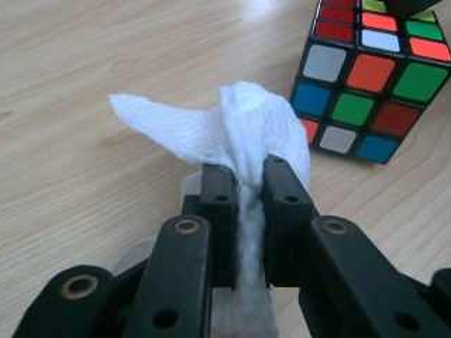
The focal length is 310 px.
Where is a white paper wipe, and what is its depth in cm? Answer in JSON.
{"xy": [227, 135], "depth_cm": 10.8}
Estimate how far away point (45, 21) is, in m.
0.235
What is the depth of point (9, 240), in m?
0.135
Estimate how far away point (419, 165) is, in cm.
16.3
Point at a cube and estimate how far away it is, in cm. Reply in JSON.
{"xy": [377, 65], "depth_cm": 12.3}
